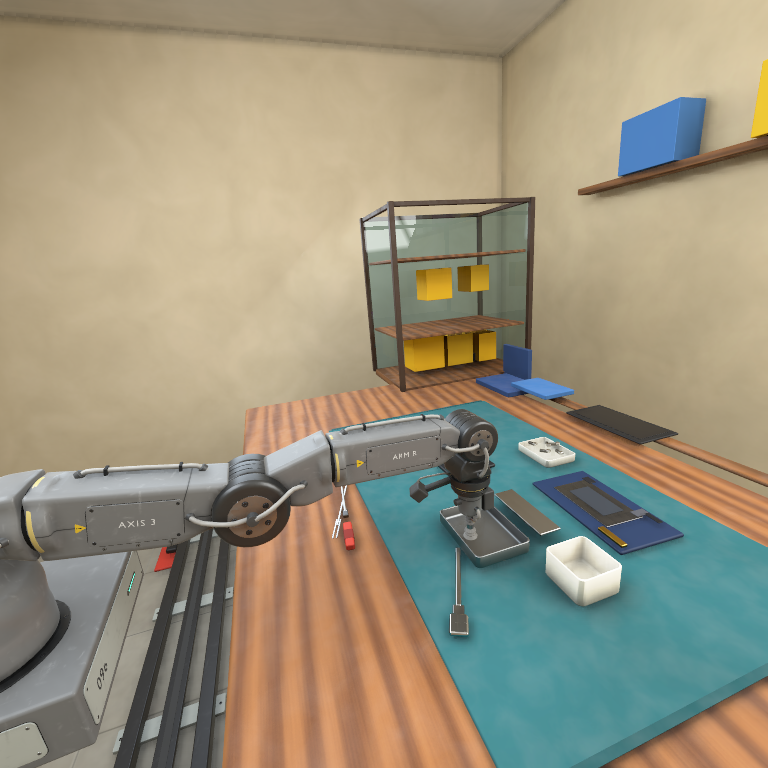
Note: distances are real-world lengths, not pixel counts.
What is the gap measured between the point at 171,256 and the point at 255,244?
48.4 cm

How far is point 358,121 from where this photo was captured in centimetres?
241.2

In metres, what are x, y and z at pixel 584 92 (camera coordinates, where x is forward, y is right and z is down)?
(2.039, 1.057, -1.536)

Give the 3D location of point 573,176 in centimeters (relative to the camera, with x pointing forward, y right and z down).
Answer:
(219.1, 107.3, -117.5)

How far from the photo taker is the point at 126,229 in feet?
7.155

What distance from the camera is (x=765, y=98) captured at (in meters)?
1.256

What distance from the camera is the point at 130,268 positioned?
7.321 feet

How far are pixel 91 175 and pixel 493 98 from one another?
2.520 metres

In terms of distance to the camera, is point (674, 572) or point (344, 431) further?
point (674, 572)

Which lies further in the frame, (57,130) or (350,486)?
(57,130)

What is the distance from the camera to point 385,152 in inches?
98.62

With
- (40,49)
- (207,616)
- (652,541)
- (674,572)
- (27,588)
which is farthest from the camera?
(40,49)

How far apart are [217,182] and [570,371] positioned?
7.958 feet

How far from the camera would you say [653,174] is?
166.1cm

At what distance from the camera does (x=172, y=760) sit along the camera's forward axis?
1.047m

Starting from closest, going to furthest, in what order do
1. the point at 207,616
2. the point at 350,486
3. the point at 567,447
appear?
1. the point at 350,486
2. the point at 567,447
3. the point at 207,616

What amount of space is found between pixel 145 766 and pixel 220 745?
0.196 m

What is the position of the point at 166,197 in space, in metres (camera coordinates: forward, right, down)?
(2.202, -1.238, -1.062)

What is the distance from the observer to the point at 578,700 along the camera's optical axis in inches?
17.94

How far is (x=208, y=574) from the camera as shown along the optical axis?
5.732 ft

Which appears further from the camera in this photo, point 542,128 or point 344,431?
point 542,128

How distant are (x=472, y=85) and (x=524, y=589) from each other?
3049 mm

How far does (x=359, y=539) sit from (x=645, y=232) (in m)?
1.978
